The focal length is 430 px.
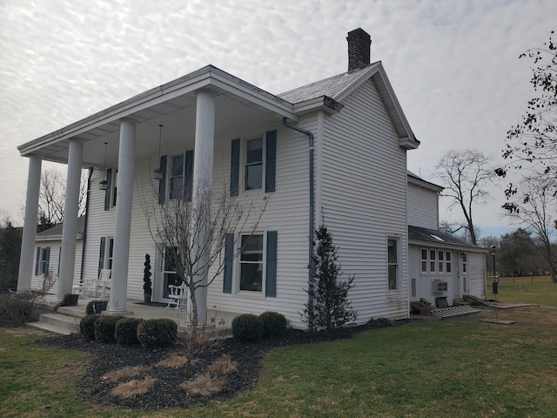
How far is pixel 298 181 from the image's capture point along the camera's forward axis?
11.1m

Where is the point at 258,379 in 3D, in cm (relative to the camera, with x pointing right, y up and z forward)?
(-31, -256, 645)

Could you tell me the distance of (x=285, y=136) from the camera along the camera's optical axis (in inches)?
455

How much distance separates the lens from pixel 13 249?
75.7ft

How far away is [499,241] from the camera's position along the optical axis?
51406 millimetres

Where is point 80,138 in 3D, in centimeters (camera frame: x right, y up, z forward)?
(-634, 224, 1370)

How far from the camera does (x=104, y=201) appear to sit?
17859 millimetres

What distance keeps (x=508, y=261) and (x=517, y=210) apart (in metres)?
45.0

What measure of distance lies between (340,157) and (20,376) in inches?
334

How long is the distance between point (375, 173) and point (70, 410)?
10178mm

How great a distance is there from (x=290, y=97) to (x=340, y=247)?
16.7ft

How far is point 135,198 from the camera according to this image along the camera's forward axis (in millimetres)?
15992

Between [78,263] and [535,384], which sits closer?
[535,384]

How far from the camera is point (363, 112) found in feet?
41.7

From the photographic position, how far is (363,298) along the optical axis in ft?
39.2

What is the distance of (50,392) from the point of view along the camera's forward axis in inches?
229

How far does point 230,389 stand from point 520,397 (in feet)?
12.6

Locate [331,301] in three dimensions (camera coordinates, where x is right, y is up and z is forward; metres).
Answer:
(1.24, -2.19, 10.09)

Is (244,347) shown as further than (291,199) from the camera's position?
No

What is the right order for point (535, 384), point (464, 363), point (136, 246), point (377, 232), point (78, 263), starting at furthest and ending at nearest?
point (78, 263) → point (136, 246) → point (377, 232) → point (464, 363) → point (535, 384)

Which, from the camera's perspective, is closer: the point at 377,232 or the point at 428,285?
the point at 377,232

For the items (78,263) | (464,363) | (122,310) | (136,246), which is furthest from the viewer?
(78,263)

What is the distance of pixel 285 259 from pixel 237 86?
441 cm
